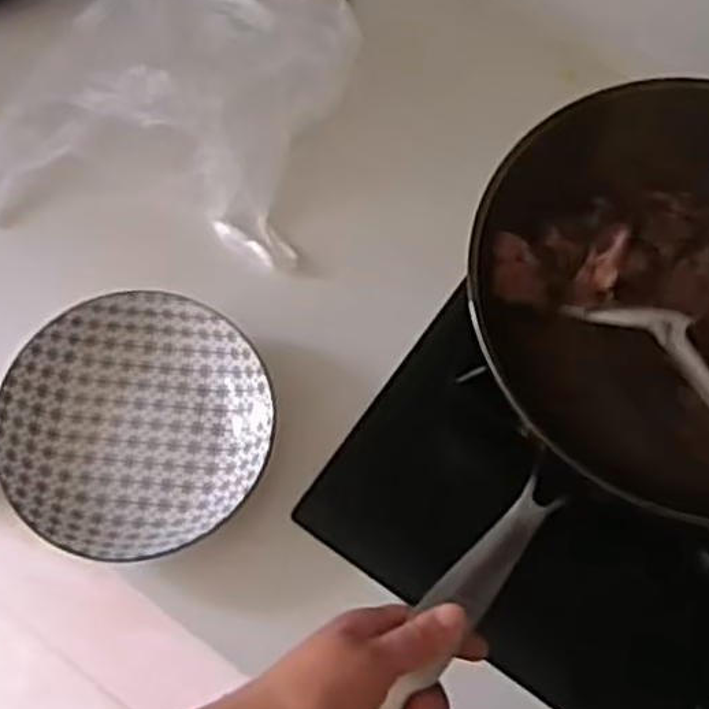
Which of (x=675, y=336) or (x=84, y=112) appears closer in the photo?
(x=675, y=336)

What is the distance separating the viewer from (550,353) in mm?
661

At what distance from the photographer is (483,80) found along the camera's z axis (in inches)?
36.46

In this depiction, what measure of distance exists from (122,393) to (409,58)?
1.446ft

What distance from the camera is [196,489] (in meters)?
0.70

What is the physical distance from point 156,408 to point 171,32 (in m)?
0.33

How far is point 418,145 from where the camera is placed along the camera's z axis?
94.6cm

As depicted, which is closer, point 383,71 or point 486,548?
point 486,548

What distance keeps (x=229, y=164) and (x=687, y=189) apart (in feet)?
1.18

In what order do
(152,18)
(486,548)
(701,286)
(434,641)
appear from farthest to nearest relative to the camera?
(152,18) > (701,286) > (486,548) > (434,641)

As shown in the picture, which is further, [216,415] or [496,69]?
[496,69]

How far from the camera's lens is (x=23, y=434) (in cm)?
69.4

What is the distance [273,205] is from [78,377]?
8.84 inches

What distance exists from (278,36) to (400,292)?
0.31m

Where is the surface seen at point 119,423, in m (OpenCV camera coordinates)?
(-0.183, 0.054, 0.715)

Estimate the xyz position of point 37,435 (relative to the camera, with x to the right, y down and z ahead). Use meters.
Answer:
(-0.242, 0.062, 0.701)

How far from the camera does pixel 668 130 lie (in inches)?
25.04

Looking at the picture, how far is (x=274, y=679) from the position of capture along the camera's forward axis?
43.5cm

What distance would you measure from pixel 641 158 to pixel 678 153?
0.03 metres

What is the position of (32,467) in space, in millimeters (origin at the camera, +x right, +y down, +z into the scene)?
(-242, 85, 688)

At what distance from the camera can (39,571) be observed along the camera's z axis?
1488 mm

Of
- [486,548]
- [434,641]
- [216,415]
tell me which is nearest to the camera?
[434,641]

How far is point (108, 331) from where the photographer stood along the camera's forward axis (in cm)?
73.0
